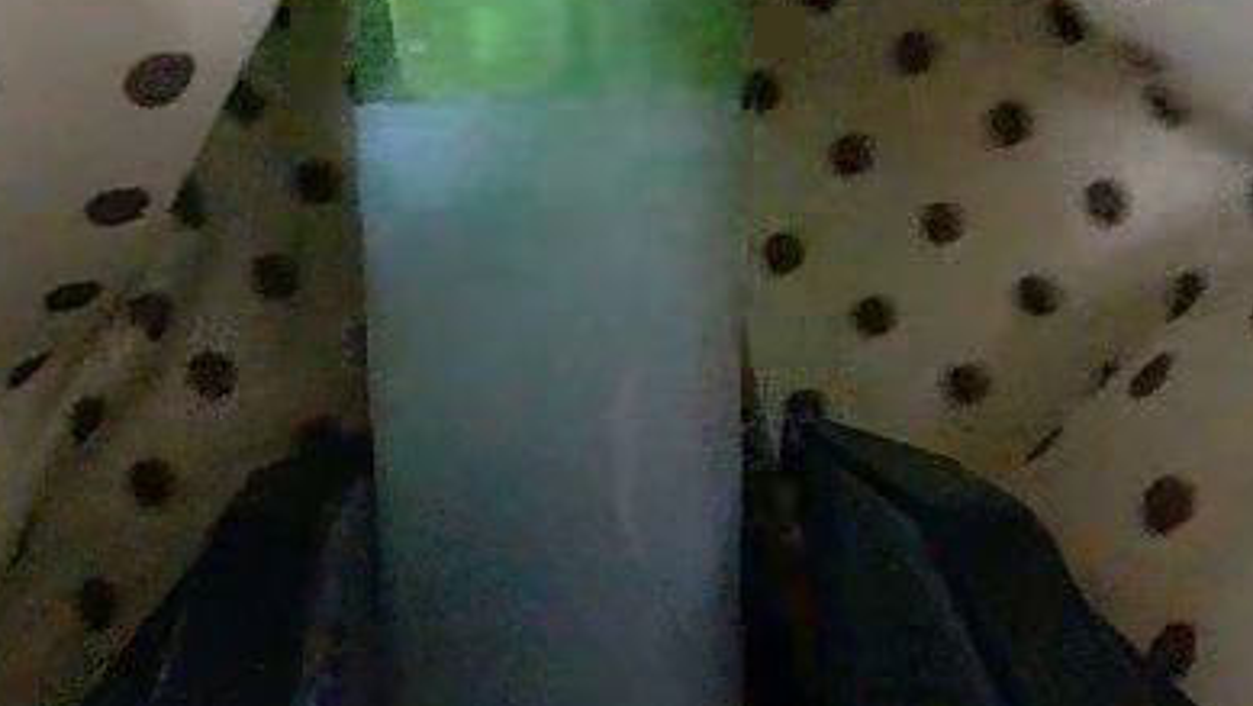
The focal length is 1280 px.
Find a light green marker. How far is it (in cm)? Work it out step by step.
Position in the image: (555, 236)
Edges: (369, 364), (742, 369)
Apparent span = √((742 − 369)² + (369 − 364)²) = 373 px
Actual span ≈ 2.6 cm
Distance from the camera = focal length × actual span / apparent span = 1280 × 2.6 / 373 = 8.9 cm
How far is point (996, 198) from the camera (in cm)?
9.9
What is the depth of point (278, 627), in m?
0.073
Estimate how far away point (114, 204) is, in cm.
8.5
